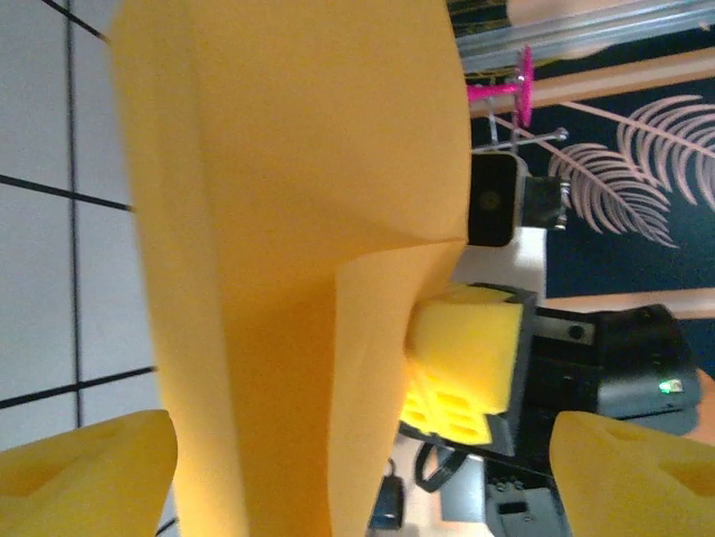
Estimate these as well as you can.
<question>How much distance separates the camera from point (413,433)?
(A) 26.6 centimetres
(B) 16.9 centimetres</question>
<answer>B</answer>
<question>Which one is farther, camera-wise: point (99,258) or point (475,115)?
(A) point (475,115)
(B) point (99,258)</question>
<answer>A</answer>
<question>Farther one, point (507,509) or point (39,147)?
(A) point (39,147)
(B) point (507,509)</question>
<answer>B</answer>
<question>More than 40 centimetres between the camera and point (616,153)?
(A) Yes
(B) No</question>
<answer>A</answer>
